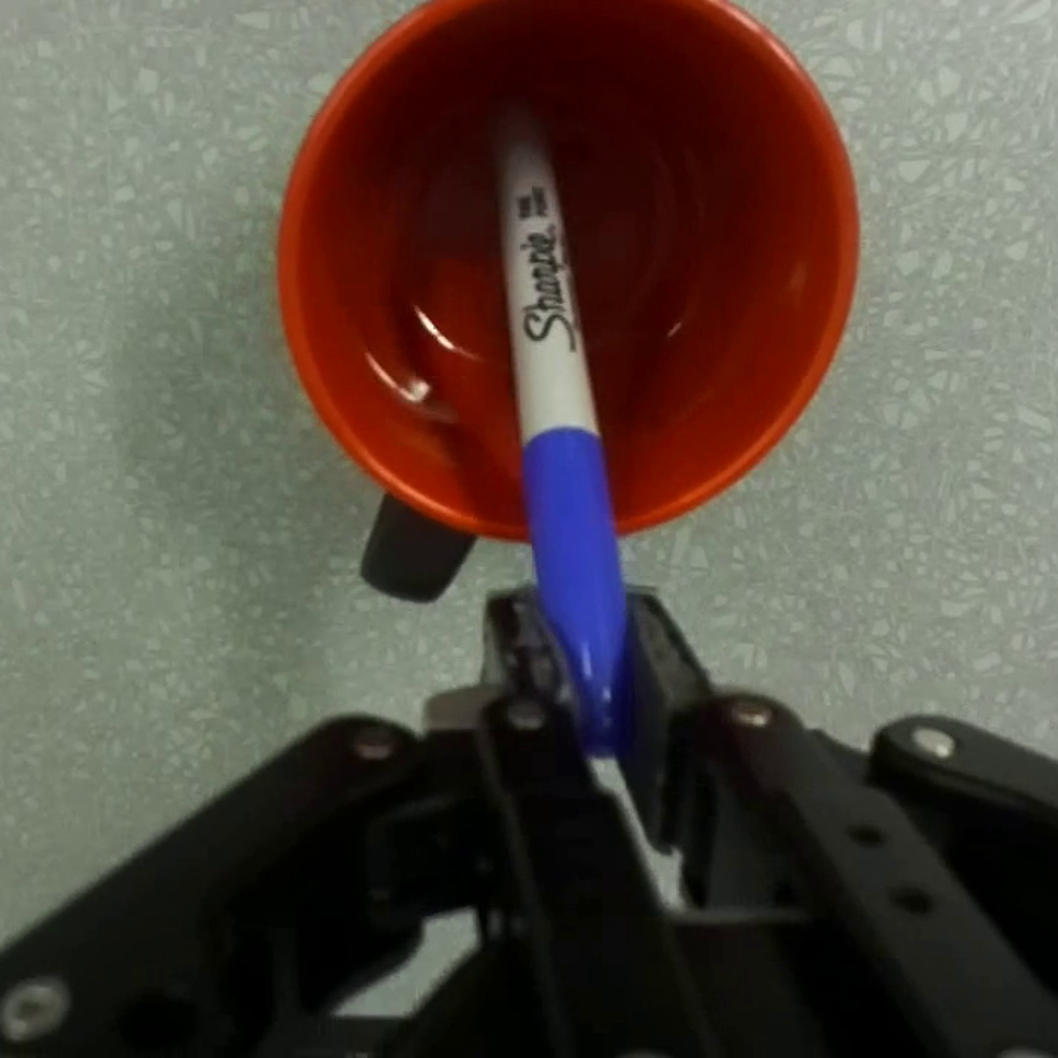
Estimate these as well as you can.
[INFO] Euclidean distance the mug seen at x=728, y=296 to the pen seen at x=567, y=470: 5.3 cm
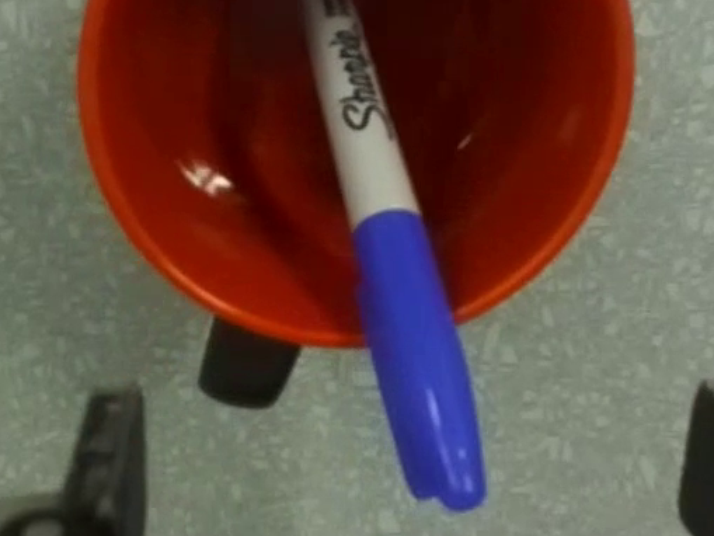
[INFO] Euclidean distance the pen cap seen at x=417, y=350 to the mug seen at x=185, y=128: 8.5 cm
